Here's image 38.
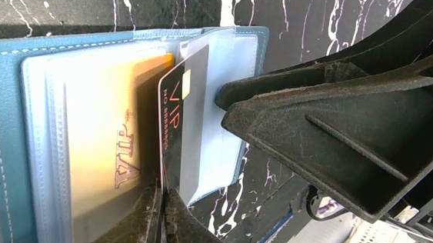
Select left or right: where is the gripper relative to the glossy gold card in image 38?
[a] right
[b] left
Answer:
a
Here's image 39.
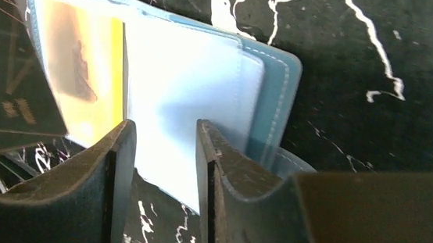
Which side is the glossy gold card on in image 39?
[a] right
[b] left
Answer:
b
